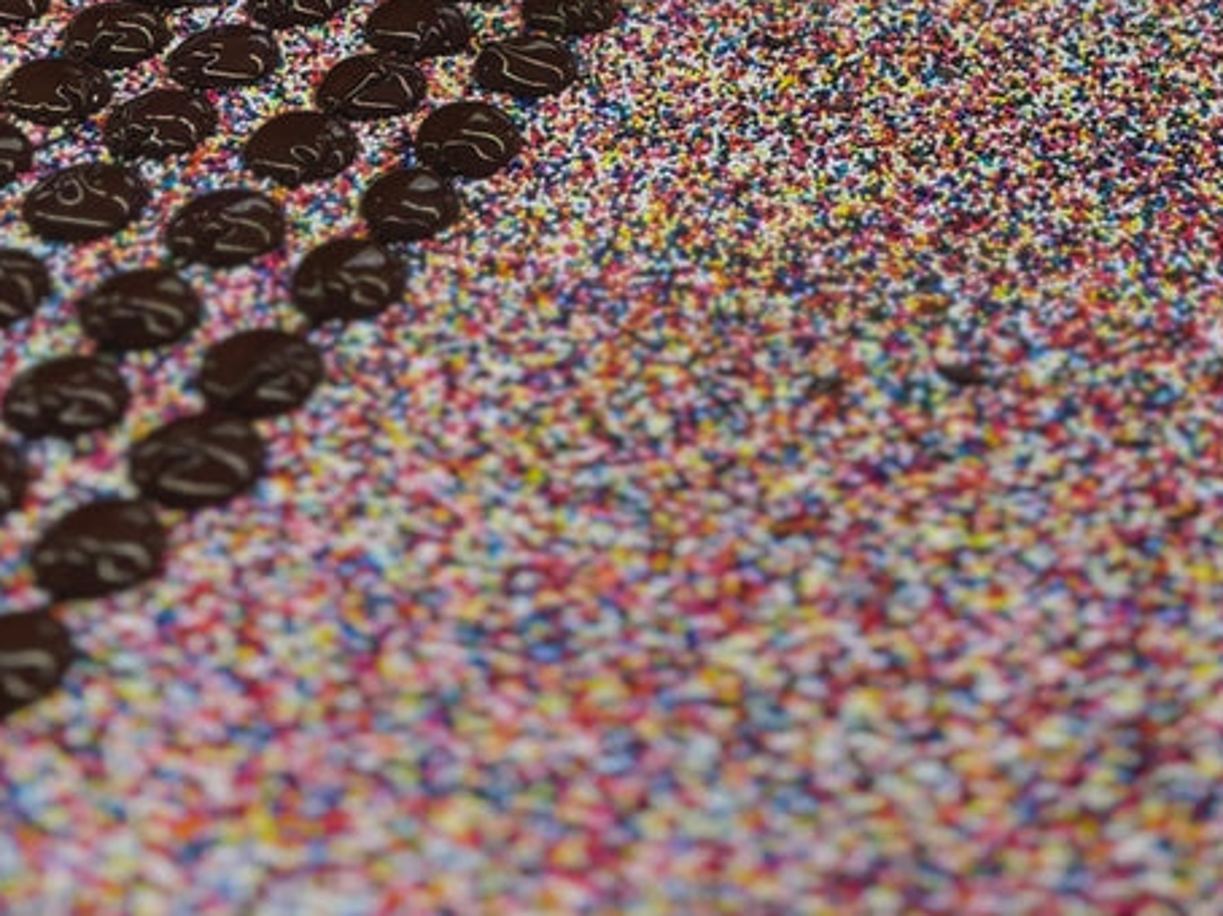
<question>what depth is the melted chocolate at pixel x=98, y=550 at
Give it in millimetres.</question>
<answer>467</answer>
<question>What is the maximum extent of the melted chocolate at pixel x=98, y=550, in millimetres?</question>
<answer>24</answer>
